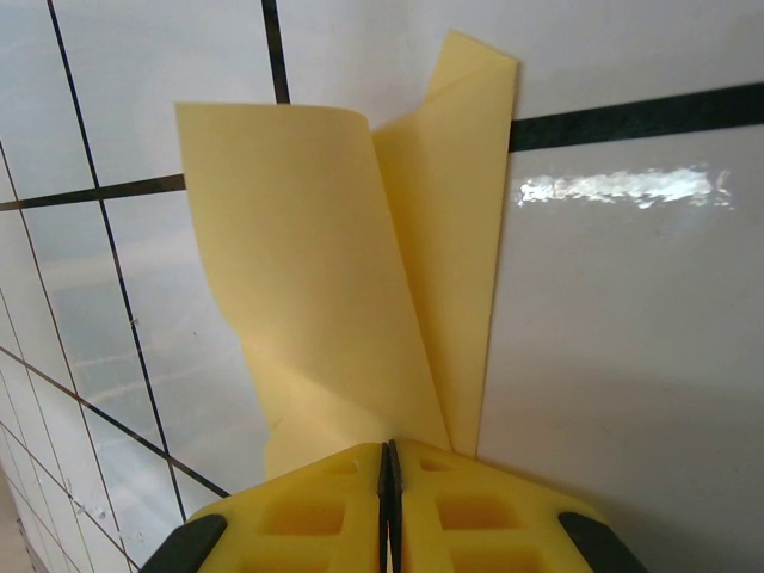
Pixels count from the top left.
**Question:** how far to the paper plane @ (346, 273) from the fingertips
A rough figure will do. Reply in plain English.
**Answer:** Straight-line range from the fingertips to the paper plane @ (346, 273): 4 centimeters.

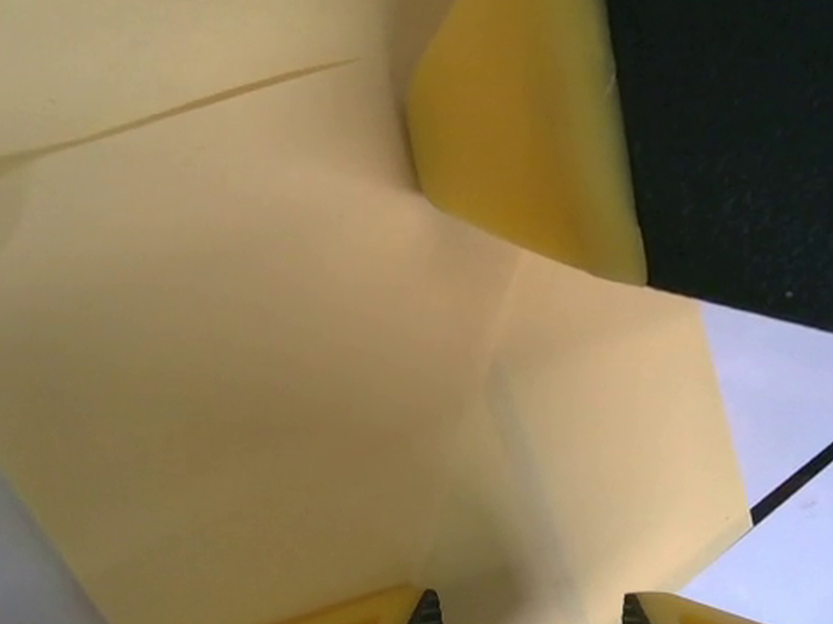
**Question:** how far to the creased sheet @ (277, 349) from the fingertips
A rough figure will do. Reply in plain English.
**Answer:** Straight-line range from the fingertips to the creased sheet @ (277, 349): 5 centimeters.

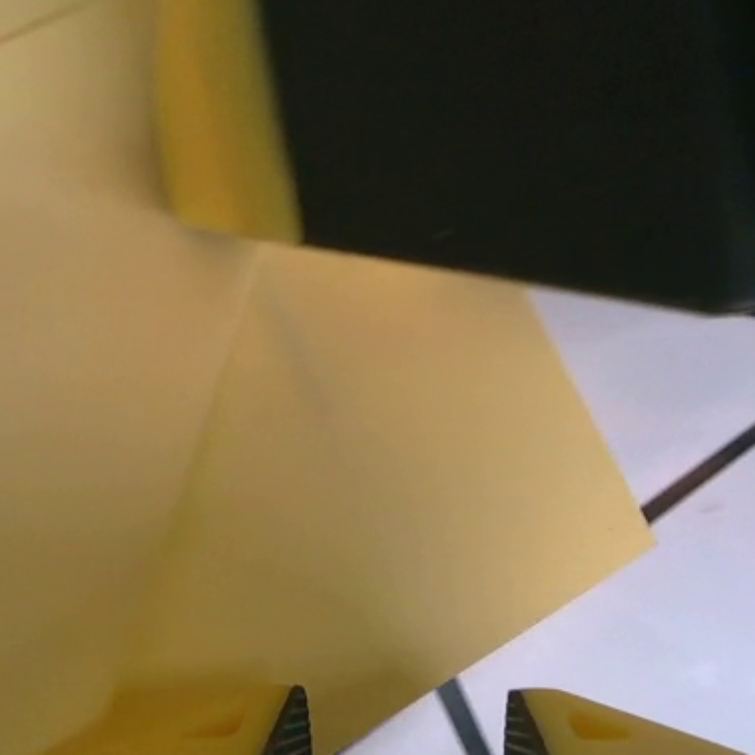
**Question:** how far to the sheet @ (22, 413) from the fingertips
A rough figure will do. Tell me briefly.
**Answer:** Straight-line range from the fingertips to the sheet @ (22, 413): 6 centimeters.

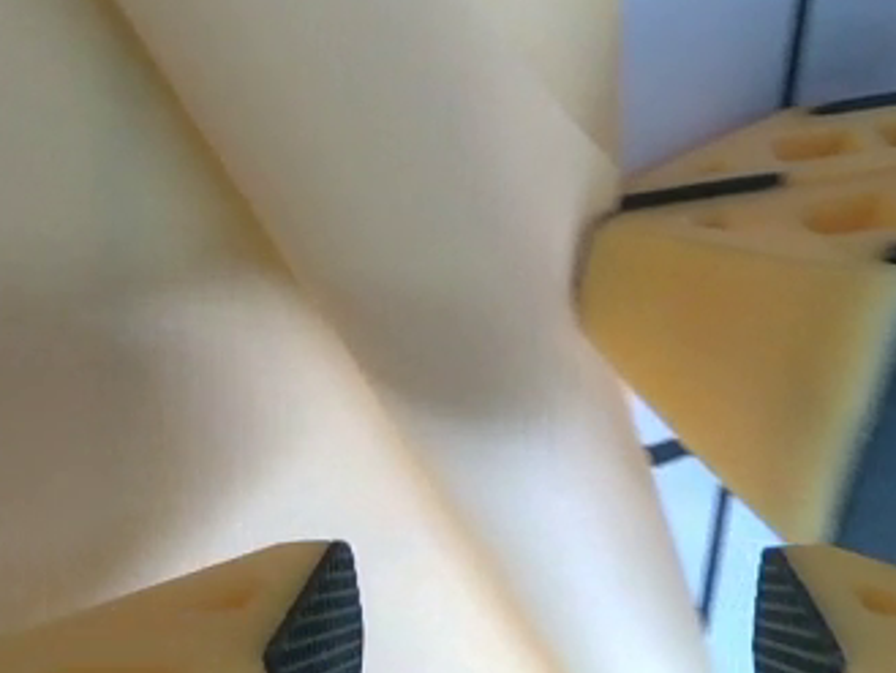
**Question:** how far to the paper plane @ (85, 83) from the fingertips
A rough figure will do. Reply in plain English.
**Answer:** Straight-line range from the fingertips to the paper plane @ (85, 83): 6 centimeters.

